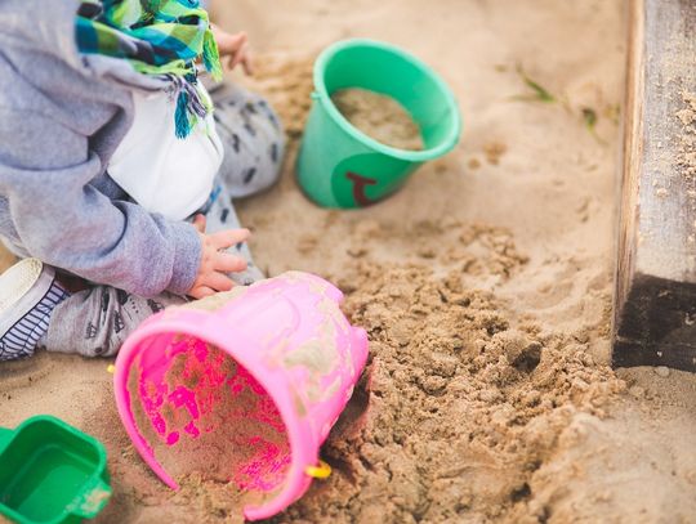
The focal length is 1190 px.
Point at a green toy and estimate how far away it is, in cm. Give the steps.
Location: (357, 152)
Edges: (317, 202), (415, 58)
Size in the image = sqrt((415 - 317)**2 + (202 - 58)**2) = 174 px
Real size ~ 19.0 cm
Depth = focal length * real size / size in the image = 1190 * 19.0 / 174 = 129.9 cm
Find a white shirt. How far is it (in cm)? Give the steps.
Location: (166, 159)
Edges: (142, 93), (186, 216)
Size in the image = sqrt((186 - 142)**2 + (216 - 93)**2) = 131 px
Real size ~ 12.1 cm
Depth = focal length * real size / size in the image = 1190 * 12.1 / 131 = 109.9 cm
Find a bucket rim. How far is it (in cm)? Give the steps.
Location: (364, 135)
Edges: (317, 58), (456, 143)
Size in the image = sqrt((456 - 317)**2 + (143 - 58)**2) = 163 px
Real size ~ 16.8 cm
Depth = focal length * real size / size in the image = 1190 * 16.8 / 163 = 122.7 cm
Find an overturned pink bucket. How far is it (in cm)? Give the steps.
Location: (241, 388)
Edges: (133, 442), (360, 328)
Size in the image = sqrt((360 - 133)**2 + (442 - 328)**2) = 254 px
Real size ~ 21.9 cm
Depth = focal length * real size / size in the image = 1190 * 21.9 / 254 = 102.6 cm
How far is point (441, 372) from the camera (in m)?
1.089
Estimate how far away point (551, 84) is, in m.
1.435
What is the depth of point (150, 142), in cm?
108.0
